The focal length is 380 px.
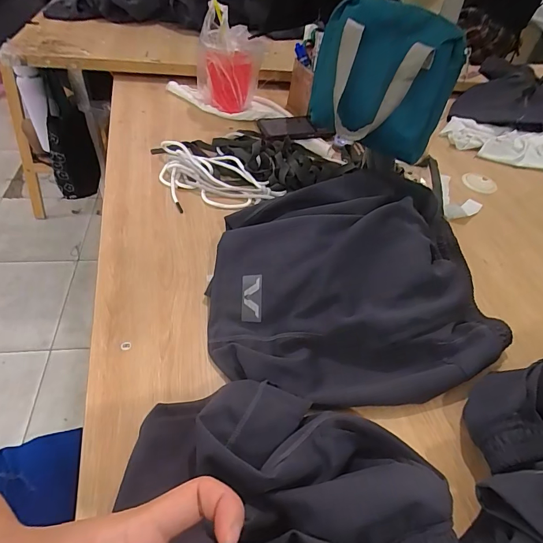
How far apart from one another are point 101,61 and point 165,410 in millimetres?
845

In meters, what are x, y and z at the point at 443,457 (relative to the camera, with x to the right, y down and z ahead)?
(0.179, 0.193, 0.393)

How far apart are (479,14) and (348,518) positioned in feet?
5.28

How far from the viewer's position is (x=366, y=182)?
1.706 ft

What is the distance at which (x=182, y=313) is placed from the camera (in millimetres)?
483

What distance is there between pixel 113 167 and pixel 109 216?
138 millimetres

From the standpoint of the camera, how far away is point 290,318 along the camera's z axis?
450 millimetres

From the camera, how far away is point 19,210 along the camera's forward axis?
5.432ft

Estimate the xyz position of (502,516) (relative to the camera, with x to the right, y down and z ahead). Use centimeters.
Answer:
(19.0, 20.2, 31.3)

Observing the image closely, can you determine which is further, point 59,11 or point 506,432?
point 59,11

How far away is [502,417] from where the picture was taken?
36.6 centimetres

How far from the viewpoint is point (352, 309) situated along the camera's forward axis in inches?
17.50

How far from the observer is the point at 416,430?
40.8 cm

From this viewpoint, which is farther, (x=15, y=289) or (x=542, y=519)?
(x=15, y=289)

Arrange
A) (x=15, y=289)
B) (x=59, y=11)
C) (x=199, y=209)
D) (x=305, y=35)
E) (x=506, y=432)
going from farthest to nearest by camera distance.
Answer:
1. (x=15, y=289)
2. (x=59, y=11)
3. (x=305, y=35)
4. (x=199, y=209)
5. (x=506, y=432)

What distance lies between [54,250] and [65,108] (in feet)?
2.05

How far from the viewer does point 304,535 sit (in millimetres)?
284

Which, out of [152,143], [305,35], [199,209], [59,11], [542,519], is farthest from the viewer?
[59,11]

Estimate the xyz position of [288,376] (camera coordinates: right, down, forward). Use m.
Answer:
(0.019, 0.115, 0.416)

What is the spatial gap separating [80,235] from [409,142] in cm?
146.3

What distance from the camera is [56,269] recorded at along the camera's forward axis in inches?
57.41

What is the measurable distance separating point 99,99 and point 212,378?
1037 millimetres

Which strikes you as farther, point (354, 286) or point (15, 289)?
point (15, 289)
